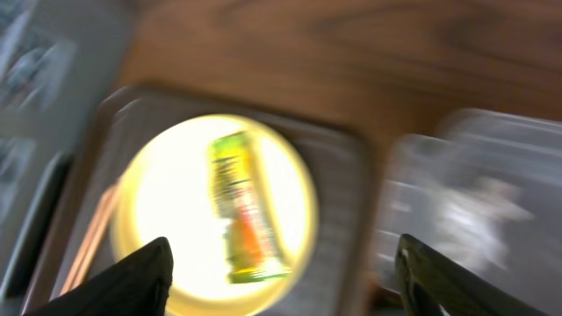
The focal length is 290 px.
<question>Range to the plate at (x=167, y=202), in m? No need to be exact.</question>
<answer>0.28 m</answer>
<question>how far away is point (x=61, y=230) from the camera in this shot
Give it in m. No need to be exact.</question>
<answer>0.29 m</answer>
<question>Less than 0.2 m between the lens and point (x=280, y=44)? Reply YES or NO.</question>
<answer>NO</answer>
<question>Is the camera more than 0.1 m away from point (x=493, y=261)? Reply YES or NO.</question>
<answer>YES</answer>
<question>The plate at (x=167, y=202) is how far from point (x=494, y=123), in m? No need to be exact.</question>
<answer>0.32 m</answer>
